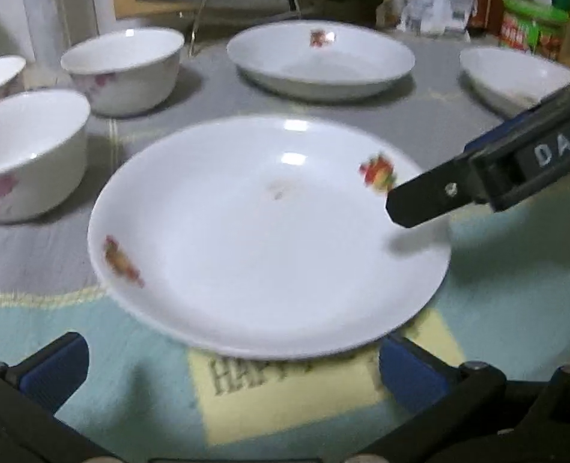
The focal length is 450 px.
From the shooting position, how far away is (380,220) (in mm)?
250

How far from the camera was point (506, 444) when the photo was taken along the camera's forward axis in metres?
0.061

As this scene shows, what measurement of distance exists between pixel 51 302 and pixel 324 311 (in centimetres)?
13.6

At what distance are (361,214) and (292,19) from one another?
1.123ft

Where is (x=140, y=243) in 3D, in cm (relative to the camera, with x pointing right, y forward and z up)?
(-7.5, 22.3, -0.6)

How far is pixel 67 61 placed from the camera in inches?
13.03

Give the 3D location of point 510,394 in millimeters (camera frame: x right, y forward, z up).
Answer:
(52, 87, -36)

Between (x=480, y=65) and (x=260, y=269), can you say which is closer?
(x=260, y=269)

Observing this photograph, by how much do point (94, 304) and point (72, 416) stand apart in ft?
0.205

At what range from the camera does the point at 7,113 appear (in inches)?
10.45

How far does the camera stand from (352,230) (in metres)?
0.248

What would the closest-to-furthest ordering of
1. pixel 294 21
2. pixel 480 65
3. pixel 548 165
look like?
pixel 548 165 → pixel 480 65 → pixel 294 21

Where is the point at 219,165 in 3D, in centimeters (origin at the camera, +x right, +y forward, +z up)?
(-4.0, 27.4, 4.1)

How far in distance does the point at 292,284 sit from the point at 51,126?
0.655 feet

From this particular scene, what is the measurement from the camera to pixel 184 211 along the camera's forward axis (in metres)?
0.250

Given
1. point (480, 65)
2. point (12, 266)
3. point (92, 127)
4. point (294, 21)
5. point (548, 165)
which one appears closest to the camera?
point (548, 165)

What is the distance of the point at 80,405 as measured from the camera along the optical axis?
0.538 feet

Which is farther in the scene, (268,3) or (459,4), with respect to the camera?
(459,4)

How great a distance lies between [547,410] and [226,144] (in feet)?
0.796

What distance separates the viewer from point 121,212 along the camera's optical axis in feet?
0.738

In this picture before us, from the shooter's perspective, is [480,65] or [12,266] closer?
[12,266]

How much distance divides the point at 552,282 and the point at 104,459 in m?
0.251

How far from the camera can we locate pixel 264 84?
1.221ft
